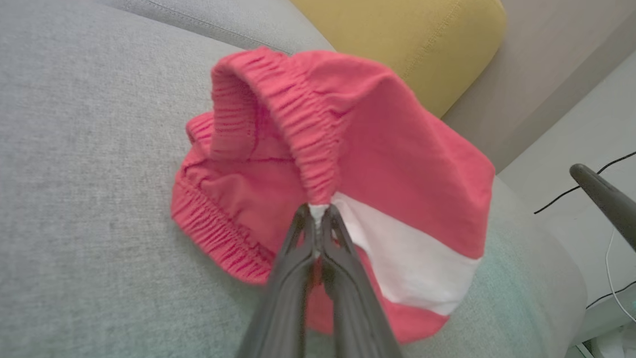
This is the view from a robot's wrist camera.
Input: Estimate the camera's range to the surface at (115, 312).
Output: about 3.9 inches
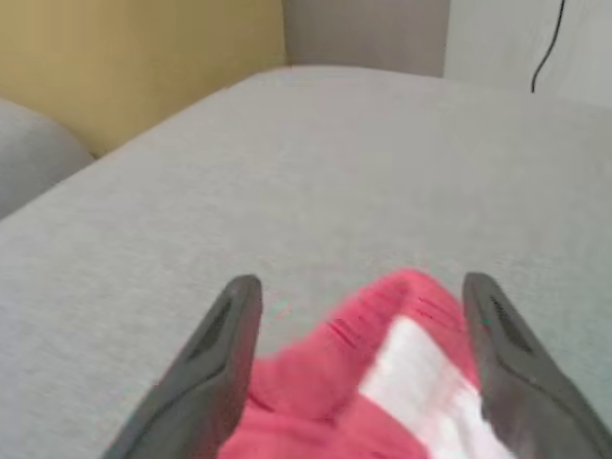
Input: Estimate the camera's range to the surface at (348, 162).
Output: about 13.4 inches
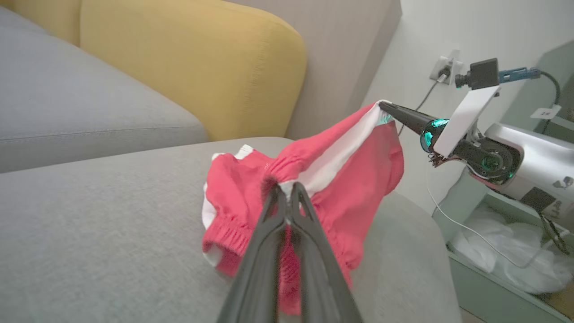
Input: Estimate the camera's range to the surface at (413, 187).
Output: about 35.9 inches
